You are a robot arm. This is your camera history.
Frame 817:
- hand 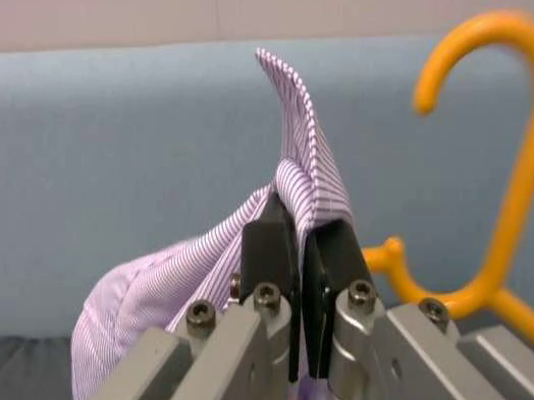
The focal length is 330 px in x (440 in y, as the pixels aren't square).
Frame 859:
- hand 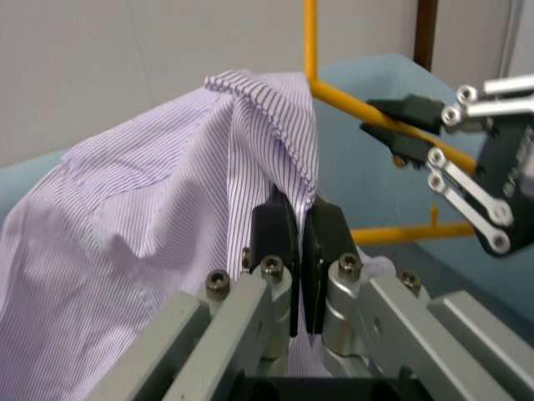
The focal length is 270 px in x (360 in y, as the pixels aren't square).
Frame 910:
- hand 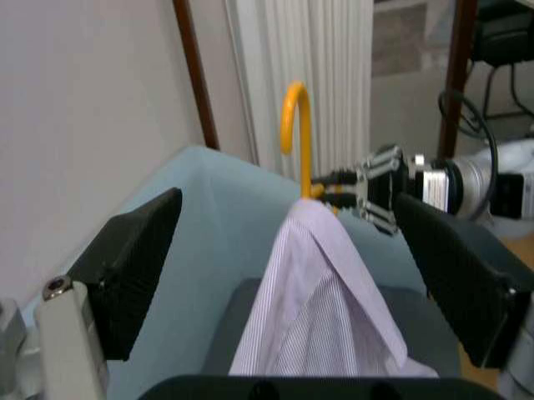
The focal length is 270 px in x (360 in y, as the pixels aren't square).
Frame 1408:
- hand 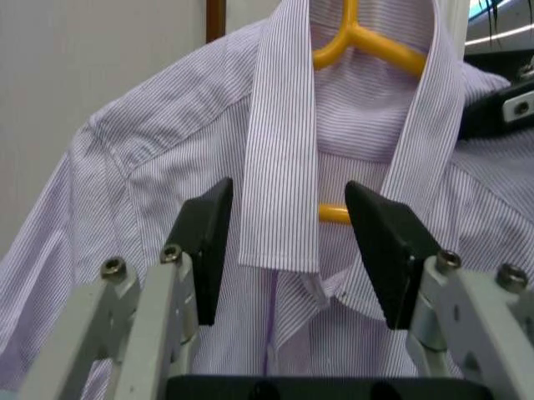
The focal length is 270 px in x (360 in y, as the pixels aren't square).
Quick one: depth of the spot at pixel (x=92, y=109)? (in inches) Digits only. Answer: 19.2
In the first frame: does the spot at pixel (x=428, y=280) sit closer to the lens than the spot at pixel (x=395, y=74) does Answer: No.
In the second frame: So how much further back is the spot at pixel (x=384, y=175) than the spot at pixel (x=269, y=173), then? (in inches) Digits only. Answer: 23.2
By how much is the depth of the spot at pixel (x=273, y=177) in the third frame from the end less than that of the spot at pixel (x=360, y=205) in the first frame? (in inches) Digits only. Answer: 17.5
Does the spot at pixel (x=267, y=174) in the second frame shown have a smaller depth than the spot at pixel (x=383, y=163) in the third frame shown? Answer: Yes.
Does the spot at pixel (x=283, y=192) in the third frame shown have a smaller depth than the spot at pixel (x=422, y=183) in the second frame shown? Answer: No.
